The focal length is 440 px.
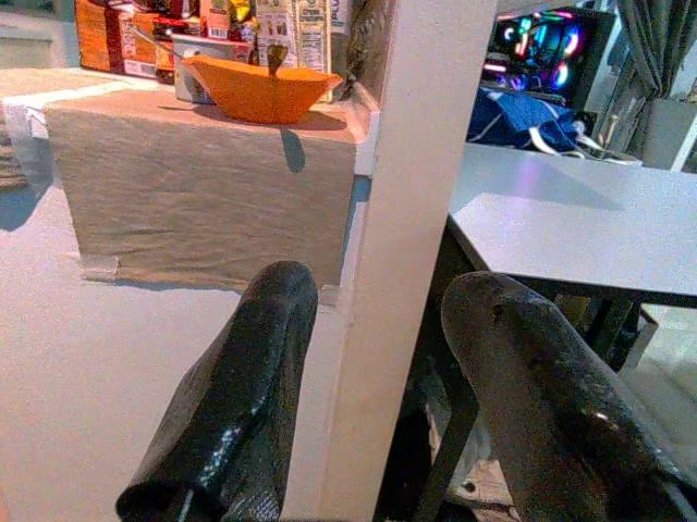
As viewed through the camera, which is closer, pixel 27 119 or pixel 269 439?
pixel 269 439

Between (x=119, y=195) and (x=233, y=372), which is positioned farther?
(x=119, y=195)

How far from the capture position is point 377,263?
20.68 inches

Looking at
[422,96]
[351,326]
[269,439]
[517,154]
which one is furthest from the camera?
[517,154]

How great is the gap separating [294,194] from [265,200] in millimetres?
34

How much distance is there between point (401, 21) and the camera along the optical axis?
1.333ft

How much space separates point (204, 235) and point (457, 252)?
0.962 feet

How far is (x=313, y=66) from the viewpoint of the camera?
2.432 ft

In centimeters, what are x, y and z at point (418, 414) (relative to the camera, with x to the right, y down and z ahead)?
(12.8, 29.1, 80.9)

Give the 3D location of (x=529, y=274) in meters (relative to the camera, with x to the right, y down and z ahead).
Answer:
(0.175, 0.017, 0.425)

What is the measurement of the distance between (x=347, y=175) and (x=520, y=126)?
807mm

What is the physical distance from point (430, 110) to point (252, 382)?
427 mm

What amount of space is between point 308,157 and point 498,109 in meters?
0.815

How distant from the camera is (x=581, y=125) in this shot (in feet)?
4.249

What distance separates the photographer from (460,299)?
0.097m

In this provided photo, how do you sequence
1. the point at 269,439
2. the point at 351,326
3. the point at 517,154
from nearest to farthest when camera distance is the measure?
the point at 269,439 < the point at 351,326 < the point at 517,154

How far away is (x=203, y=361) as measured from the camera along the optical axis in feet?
0.222

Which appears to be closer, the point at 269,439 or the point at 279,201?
the point at 269,439

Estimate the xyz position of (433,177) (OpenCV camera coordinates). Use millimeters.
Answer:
(92, -85, 477)

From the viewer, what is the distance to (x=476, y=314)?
87mm

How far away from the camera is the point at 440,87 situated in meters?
0.434

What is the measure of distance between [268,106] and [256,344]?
45.6cm

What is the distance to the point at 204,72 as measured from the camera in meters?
0.468
